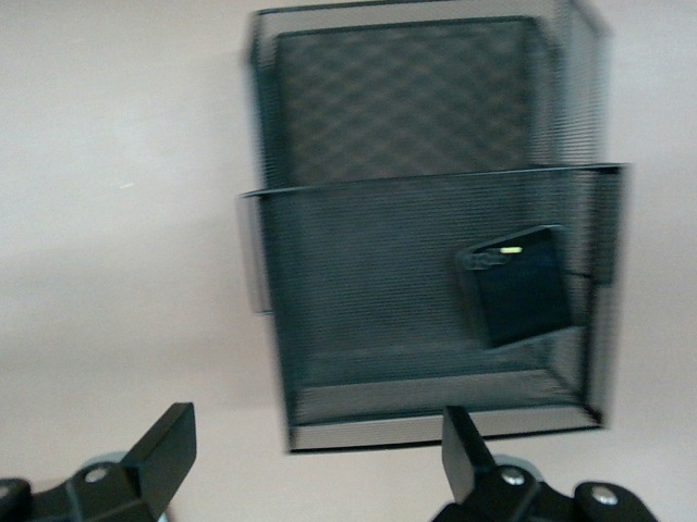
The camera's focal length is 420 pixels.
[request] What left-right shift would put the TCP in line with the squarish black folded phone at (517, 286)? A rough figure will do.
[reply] Right 0.13 m.
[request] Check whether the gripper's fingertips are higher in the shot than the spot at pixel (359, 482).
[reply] Yes.
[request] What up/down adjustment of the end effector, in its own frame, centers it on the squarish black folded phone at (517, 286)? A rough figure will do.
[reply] Up 0.03 m.
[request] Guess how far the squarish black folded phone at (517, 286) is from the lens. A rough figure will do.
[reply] About 0.30 m.
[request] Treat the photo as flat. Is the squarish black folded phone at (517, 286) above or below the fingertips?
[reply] Above.
